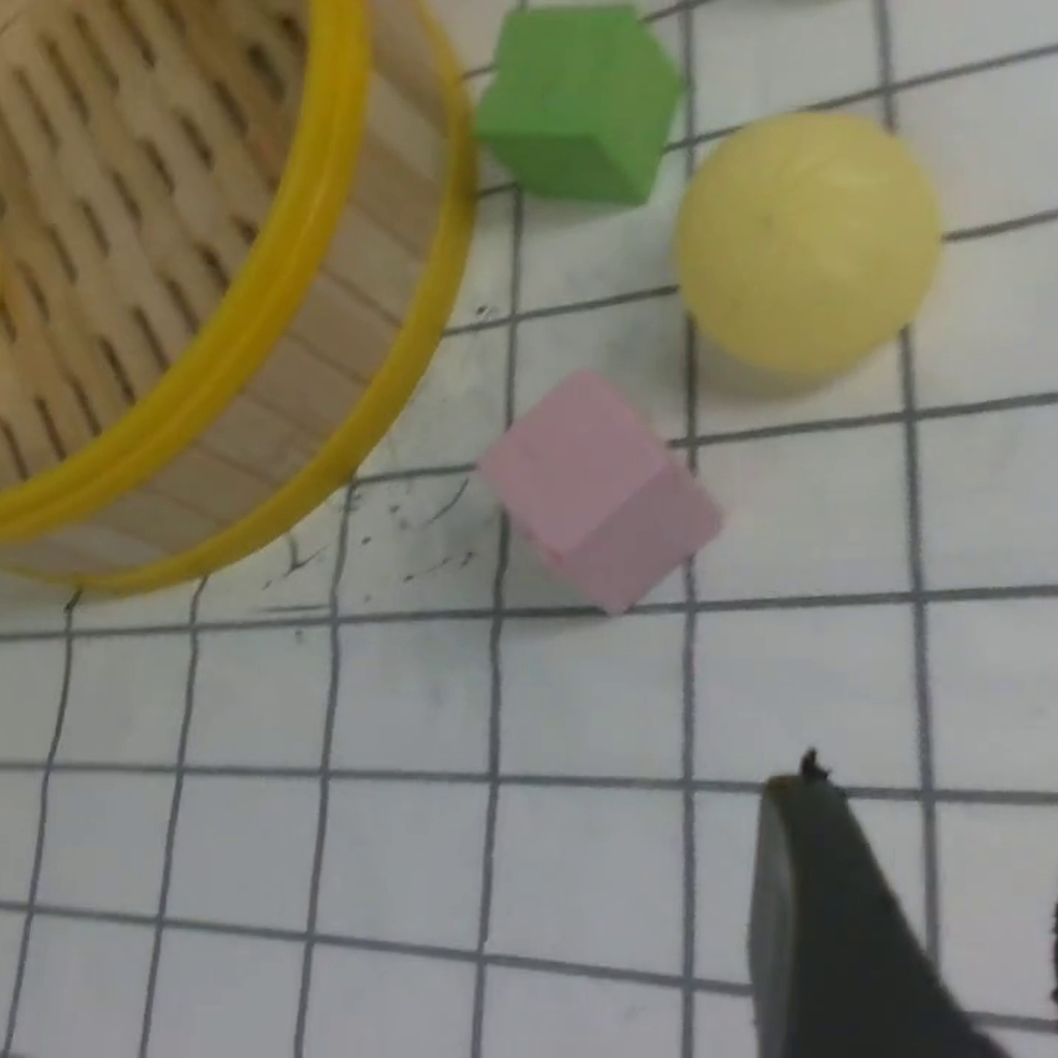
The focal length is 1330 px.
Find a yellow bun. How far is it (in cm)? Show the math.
Position in the image: (808, 229)
Endpoints: (767, 371), (847, 117)
Size in the image = √((847 − 767)² + (371 − 117)²) = 266 px
True size ≈ 5.3 cm
Distance = focal length × true size ÷ size in the image = 1330 × 5.3 ÷ 266 = 26.5 cm
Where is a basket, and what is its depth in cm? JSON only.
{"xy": [202, 152], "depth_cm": 38.6}
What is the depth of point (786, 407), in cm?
29.7
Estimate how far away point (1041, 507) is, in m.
0.263
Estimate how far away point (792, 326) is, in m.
0.274
